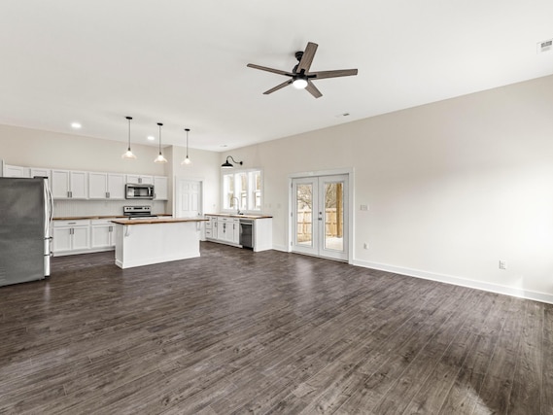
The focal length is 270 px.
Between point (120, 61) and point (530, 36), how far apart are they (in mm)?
4602

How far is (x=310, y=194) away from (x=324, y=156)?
100cm

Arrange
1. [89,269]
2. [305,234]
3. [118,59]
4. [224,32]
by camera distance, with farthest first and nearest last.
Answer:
1. [305,234]
2. [89,269]
3. [118,59]
4. [224,32]

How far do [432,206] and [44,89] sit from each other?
21.8 feet

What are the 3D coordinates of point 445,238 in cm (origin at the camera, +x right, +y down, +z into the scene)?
(286, 53, 459)

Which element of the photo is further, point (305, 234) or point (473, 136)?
point (305, 234)

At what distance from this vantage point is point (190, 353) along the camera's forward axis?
7.83ft

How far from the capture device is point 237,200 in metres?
8.81

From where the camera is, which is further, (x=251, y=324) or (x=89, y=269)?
(x=89, y=269)

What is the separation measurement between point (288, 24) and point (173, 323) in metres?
3.33

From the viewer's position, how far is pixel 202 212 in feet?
29.0

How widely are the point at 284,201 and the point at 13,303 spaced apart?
5444 mm

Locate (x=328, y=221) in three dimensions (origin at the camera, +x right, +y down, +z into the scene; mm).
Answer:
(1231, 320, 6358)

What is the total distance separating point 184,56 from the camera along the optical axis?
3188 mm

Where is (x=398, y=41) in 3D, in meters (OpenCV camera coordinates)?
(1.31, -1.79, 2.91)

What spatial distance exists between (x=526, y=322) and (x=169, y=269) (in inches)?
211

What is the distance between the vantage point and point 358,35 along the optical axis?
2806 millimetres

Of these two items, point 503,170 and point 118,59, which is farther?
point 503,170

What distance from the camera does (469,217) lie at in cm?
435

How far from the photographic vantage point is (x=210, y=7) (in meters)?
2.37

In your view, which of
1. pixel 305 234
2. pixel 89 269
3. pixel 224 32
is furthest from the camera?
pixel 305 234

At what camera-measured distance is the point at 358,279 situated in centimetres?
472

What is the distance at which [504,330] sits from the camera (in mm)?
2912
